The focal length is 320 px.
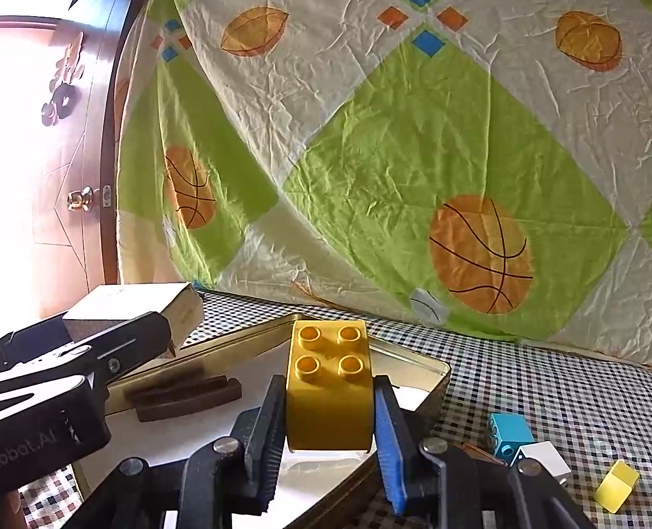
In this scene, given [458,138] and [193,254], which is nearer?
[458,138]

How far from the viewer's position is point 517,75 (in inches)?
13.11

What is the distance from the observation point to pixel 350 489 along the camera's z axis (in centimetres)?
13.9

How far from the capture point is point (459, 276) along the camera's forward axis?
414mm

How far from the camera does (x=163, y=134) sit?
558mm

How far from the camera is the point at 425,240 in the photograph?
0.43 metres

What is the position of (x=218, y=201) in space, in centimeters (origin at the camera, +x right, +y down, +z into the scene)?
(-19.3, -11.8, 55.2)

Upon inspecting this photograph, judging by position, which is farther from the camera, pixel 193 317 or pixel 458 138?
pixel 458 138

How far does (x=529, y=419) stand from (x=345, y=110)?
45.8cm

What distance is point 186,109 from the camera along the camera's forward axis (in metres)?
0.54

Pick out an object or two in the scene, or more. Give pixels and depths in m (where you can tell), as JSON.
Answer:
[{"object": "small yellow cube", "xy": [616, 484]}, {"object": "white floor", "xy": [254, 526], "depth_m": 0.138}, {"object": "blue block", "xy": [509, 434], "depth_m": 0.191}, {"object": "yellow studded plastic toy brick", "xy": [329, 391], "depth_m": 0.105}]

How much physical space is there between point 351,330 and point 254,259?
44.9 cm

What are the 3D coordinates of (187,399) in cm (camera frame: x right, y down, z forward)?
(-12.0, 11.3, 23.9)

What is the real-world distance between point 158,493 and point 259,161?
518 mm

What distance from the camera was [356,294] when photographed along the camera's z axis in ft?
1.68

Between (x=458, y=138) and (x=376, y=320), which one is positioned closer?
(x=458, y=138)

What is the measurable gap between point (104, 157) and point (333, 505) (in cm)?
83.7

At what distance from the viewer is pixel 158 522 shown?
0.05m
